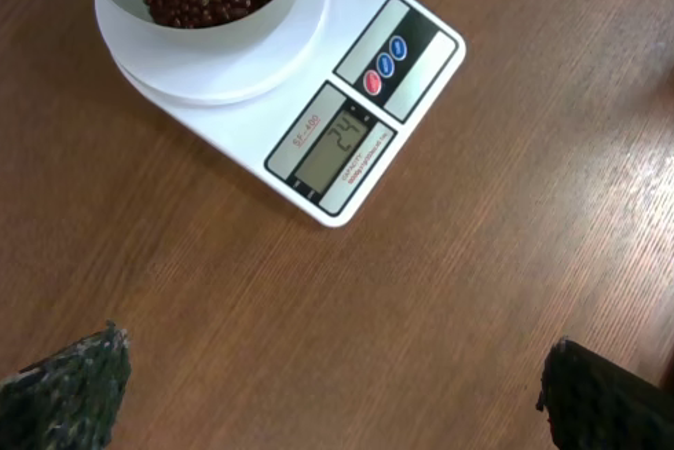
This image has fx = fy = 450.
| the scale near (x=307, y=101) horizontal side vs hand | Left. |
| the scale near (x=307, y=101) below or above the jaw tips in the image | Above. |
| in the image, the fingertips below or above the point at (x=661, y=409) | Above. |
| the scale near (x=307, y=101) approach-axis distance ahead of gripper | 21 cm. |
